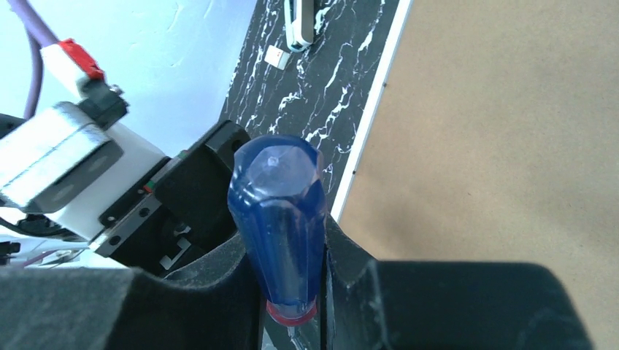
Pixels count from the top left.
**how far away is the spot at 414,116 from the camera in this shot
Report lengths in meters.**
0.341m

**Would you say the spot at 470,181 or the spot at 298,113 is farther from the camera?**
The spot at 298,113

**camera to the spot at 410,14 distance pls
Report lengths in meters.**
0.360m

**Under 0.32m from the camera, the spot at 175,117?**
No

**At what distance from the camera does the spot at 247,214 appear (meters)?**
0.075m

